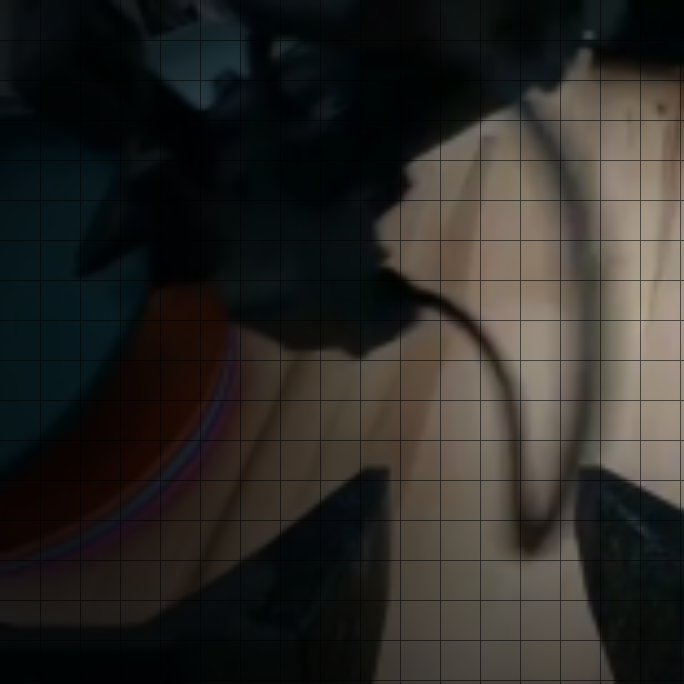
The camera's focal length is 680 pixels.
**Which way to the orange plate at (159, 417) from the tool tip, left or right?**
left

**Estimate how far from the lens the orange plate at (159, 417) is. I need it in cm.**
about 30.1 centimetres

